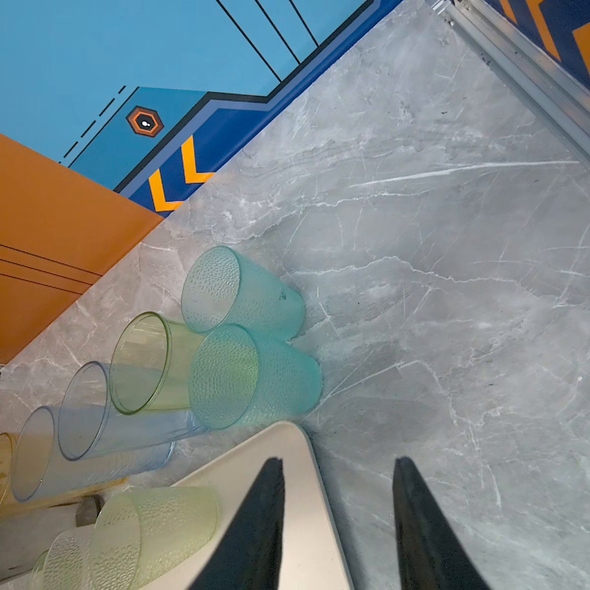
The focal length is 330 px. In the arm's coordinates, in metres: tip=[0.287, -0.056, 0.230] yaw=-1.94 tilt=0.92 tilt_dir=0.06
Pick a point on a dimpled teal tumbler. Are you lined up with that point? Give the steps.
Dimpled teal tumbler: at (254, 382)
Going straight down, the gripper lands at: (467, 432)
Offset right in the picture ≈ -0.133 m
Offset up in the picture ≈ 0.036 m
Picture right, in the arm's axes = (cos(yaw), sin(yaw)) = (cos(-1.94), sin(-1.94)) = (-0.361, -0.933)
Picture up, in the arm's axes = (-sin(yaw), cos(yaw)) = (0.933, -0.361)
Move = offset right × picture right + offset up × picture up = -0.133 × (-0.361, -0.933) + 0.036 × (0.933, -0.361) = (0.082, 0.111) m
New position = tip + move = (0.287, -0.056) + (0.082, 0.111) = (0.369, 0.055) m
Length of the move = √(0.082² + 0.111²) = 0.138 m
Lined up (within 0.02 m)? 0.138 ≥ 0.02, so no
